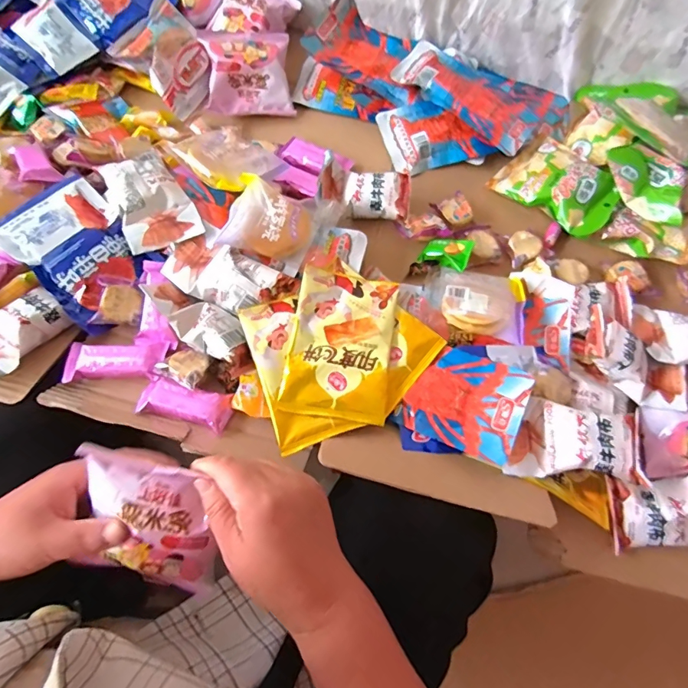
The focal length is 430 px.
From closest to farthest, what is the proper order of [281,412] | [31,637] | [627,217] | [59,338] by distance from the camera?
[31,637] → [281,412] → [59,338] → [627,217]

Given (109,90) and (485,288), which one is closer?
(485,288)

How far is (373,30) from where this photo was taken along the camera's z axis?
0.616 meters

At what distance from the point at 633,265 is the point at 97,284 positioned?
24.57 inches

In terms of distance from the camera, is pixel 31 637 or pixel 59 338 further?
pixel 59 338

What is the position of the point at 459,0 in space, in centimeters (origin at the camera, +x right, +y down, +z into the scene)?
(15.1, -44.9, 56.8)

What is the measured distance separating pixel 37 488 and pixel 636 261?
658 millimetres

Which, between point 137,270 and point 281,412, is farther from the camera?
point 137,270

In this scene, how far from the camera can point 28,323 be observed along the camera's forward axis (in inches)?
17.39

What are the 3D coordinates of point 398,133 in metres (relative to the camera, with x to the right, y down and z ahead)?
(0.072, -0.280, 0.579)

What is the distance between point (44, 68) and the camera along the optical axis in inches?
22.23

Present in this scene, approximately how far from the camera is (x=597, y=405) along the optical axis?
0.454 m

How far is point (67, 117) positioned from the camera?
57.7cm

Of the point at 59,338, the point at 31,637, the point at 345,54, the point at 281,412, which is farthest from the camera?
the point at 345,54

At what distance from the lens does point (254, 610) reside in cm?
36.8

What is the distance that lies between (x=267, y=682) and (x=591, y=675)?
72.7 cm

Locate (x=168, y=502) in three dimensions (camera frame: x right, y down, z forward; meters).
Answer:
(-0.126, 0.115, 0.313)

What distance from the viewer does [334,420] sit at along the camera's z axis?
415 millimetres

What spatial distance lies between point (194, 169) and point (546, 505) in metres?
0.508

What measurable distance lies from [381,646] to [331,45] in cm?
69.0

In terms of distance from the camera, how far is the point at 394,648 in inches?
12.04

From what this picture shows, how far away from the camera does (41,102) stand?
585 mm

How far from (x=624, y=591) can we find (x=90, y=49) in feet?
3.851
